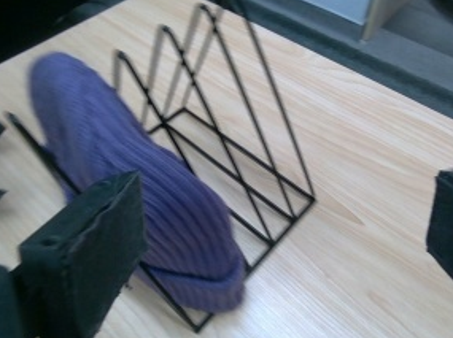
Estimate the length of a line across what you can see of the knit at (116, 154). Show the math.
Actual size ≈ 20.4 cm
Edges: (37, 62), (240, 299)
Size in pixels = √((240 - 37)² + (299 - 62)²) = 312 px
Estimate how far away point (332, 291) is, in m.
0.287
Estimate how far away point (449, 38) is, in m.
1.457
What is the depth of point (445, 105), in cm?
123.4
